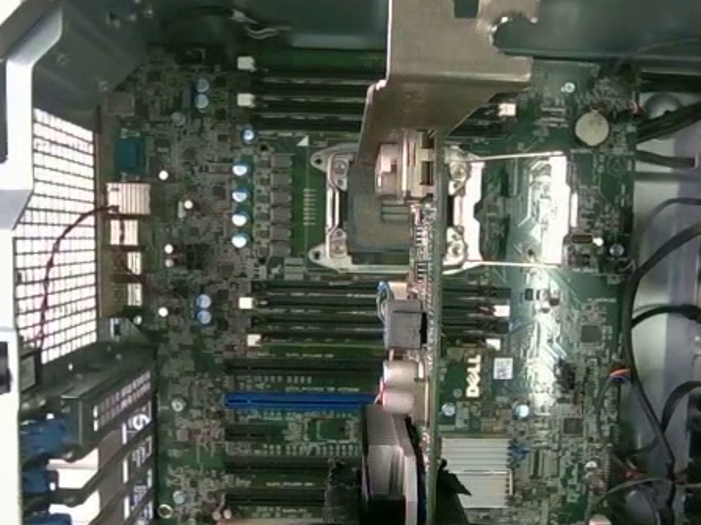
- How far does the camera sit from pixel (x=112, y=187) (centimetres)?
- 33.7 cm
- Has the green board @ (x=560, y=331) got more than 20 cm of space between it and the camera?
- yes
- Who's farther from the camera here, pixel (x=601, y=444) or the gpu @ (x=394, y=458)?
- pixel (x=601, y=444)
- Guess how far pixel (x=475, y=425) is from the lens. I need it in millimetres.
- 373 mm
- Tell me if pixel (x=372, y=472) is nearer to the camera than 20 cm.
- yes
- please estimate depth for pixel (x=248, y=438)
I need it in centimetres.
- 37.0 cm
